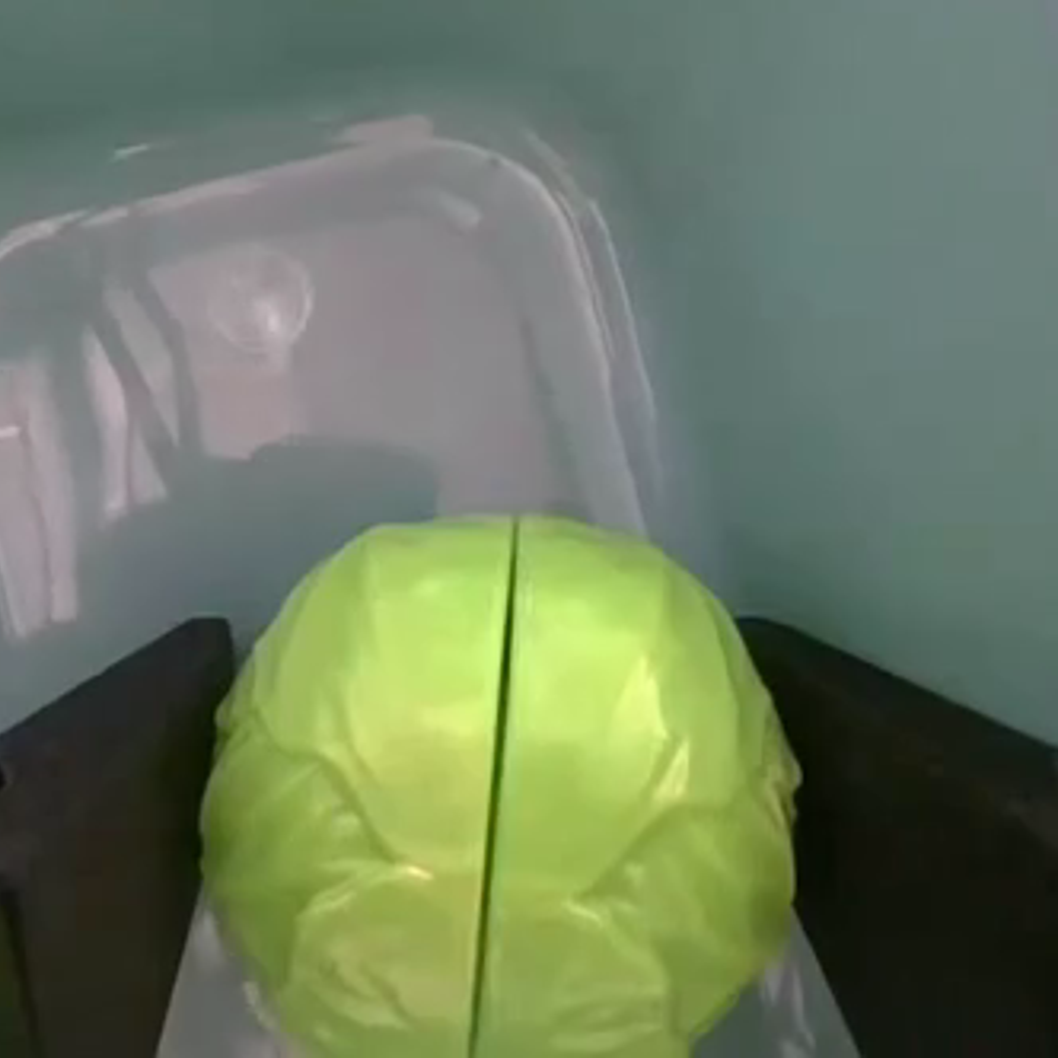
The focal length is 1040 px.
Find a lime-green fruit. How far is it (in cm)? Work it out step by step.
Pixel: (505, 775)
Endpoints: (211, 787), (795, 787)
Span in pixels = 795 − 211 = 584 px
Actual span ≈ 4.9 cm
Depth = focal length × actual span ÷ span in pixels = 1040 × 4.9 ÷ 584 = 8.7 cm
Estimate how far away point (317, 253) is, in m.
0.113
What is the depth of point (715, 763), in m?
0.082
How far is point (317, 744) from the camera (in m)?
0.082
